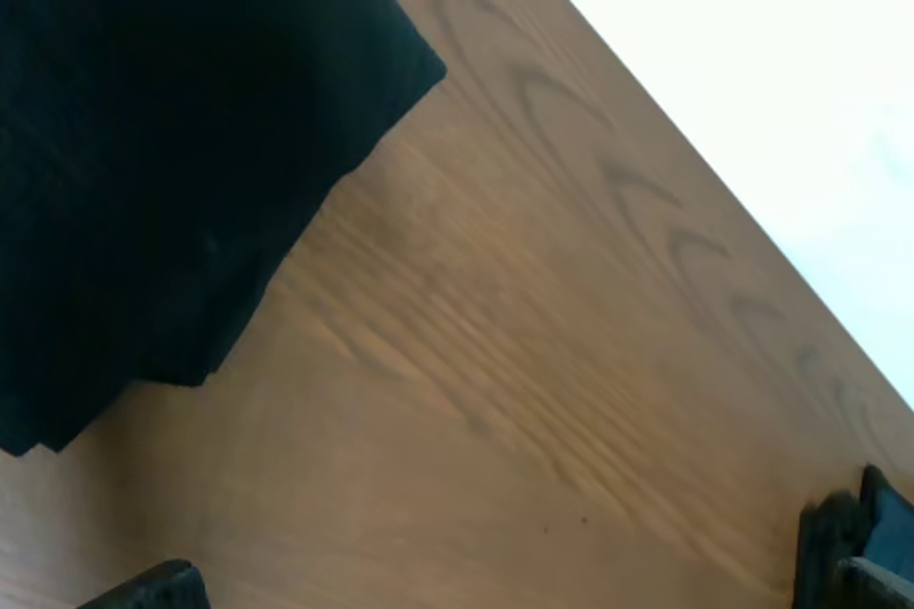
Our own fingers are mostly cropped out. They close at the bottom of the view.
Your fingertips get to the dark cloth seen at (117, 139) if you move the hand 15 centimetres to the left, 4 centimetres up and 18 centimetres forward.
